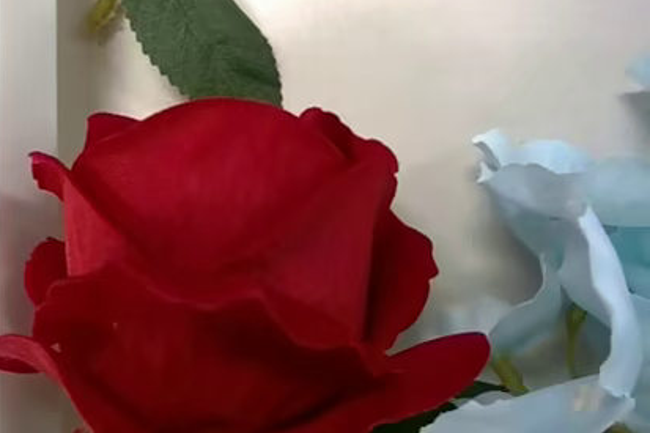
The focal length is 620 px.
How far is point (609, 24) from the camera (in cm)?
15.2
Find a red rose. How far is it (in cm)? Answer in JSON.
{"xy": [194, 288], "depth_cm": 8.3}
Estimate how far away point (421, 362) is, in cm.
10.3
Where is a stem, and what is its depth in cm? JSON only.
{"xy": [507, 372], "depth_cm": 13.4}
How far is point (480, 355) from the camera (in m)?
0.104
